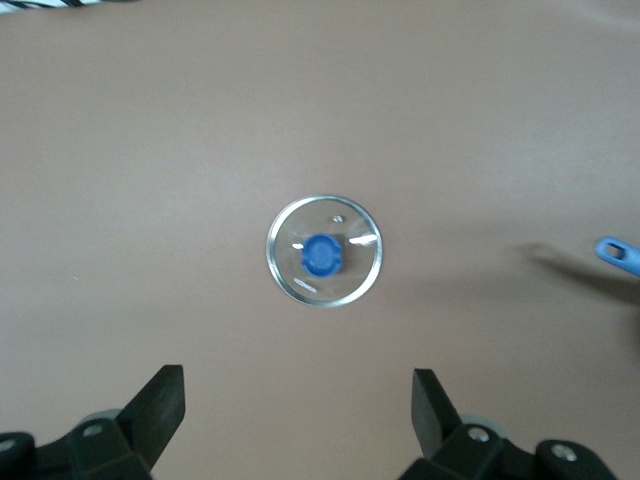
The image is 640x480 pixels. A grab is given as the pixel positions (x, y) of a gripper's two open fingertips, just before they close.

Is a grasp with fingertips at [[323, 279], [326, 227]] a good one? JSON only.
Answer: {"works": true}

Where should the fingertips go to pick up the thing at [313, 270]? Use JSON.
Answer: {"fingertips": [[301, 236], [345, 270]]}

